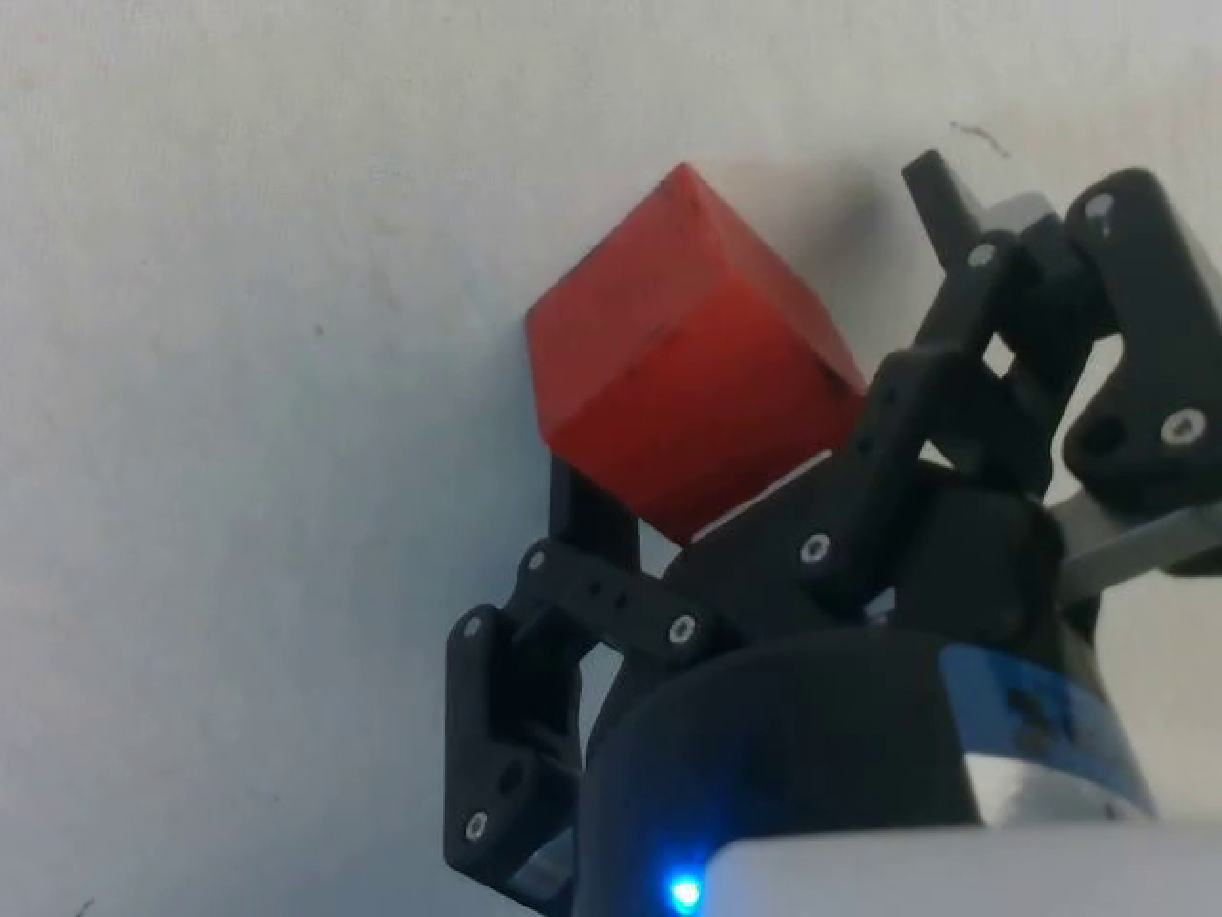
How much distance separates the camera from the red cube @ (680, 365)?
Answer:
20.8 centimeters.
